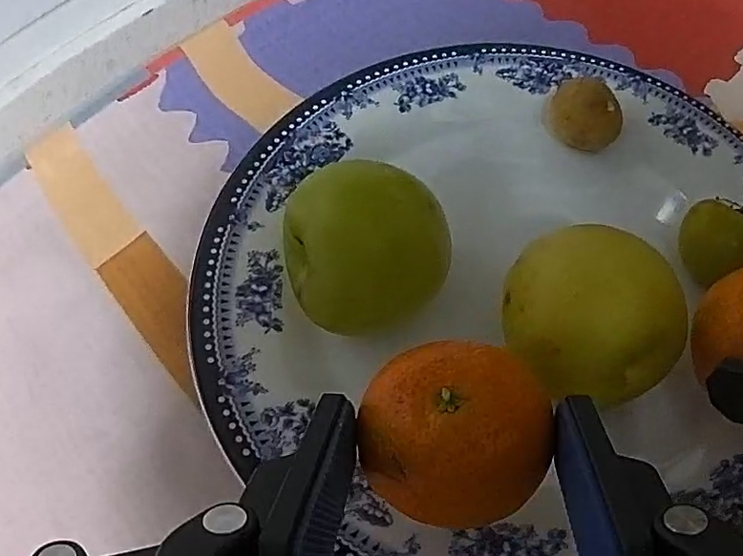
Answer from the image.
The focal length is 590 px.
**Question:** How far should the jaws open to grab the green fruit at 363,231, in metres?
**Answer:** 0.046 m

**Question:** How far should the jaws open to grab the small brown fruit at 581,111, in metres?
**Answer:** 0.029 m

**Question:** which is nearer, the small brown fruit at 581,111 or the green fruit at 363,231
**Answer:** the green fruit

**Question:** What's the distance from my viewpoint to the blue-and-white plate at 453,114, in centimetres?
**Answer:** 22.8 cm

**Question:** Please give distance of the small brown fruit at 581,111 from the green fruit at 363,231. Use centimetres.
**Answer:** 10.4 cm

